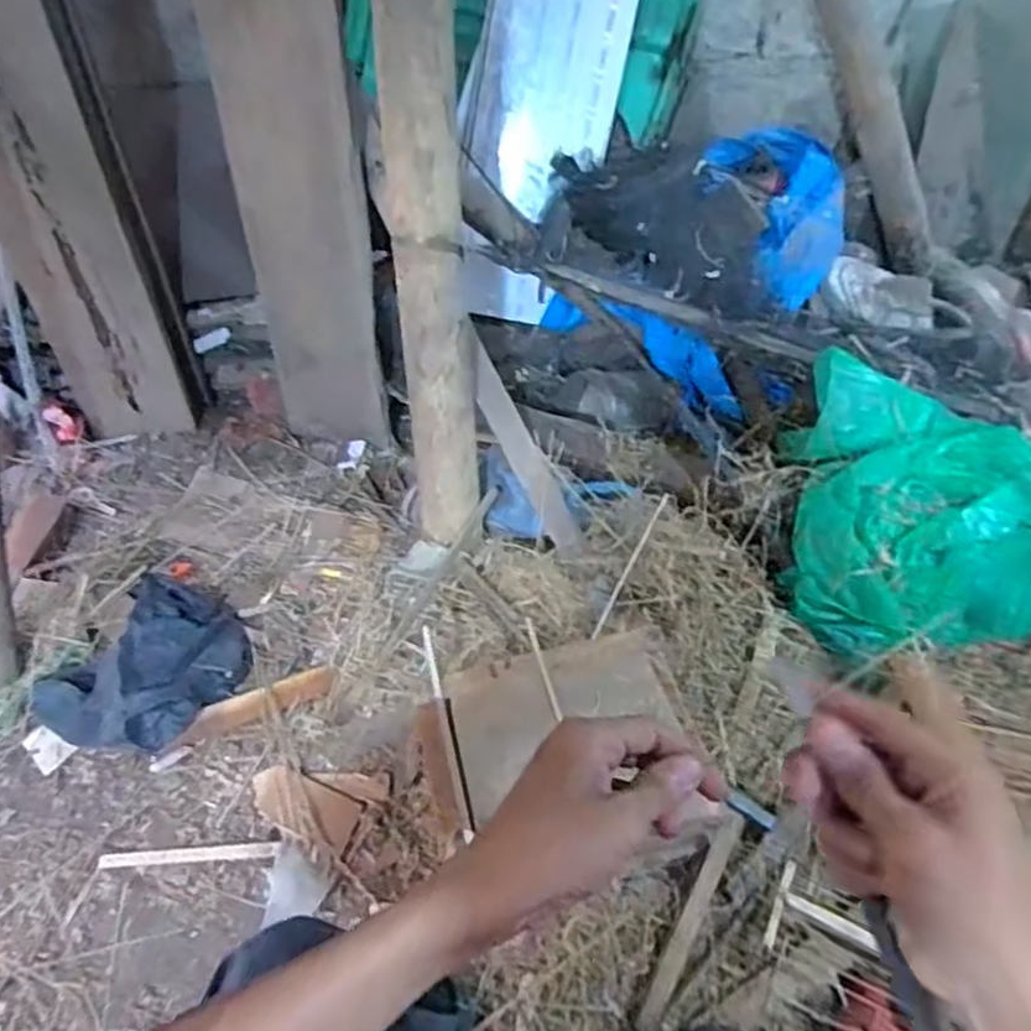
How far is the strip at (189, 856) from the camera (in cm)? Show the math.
Endpoints: (97, 862), (279, 850)
True size ≈ 20.2 cm
Size in pixels = √((279 − 97)² + (862 − 850)²) = 182 px
Focal length ≈ 790 px
Depth = focal length × true size ÷ size in pixels = 790 × 20.2 ÷ 182 = 87.7 cm
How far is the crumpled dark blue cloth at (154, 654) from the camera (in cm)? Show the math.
Endpoints: (70, 746), (222, 596)
True size ≈ 26.7 cm
Size in pixels = √((222 − 70)² + (746 − 596)²) = 214 px
Depth = focal length × true size ÷ size in pixels = 790 × 26.7 ÷ 214 = 98.6 cm
